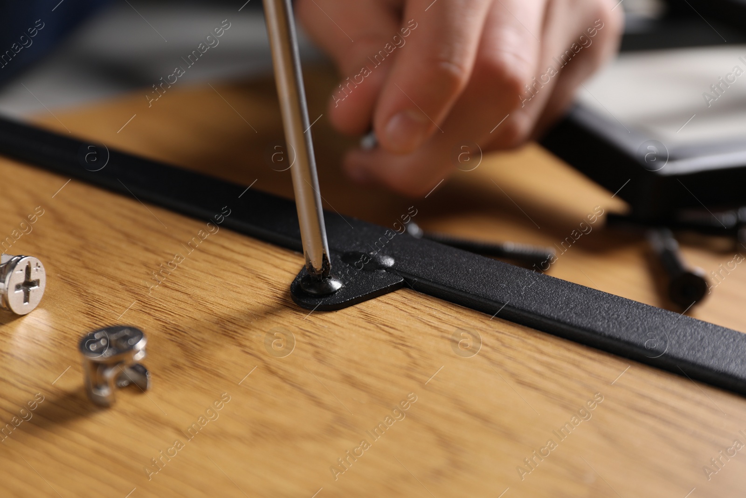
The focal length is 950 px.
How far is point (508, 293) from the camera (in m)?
0.210
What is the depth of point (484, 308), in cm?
20.9
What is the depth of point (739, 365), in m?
0.195
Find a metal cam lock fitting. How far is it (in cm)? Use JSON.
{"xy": [113, 362], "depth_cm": 18.2}
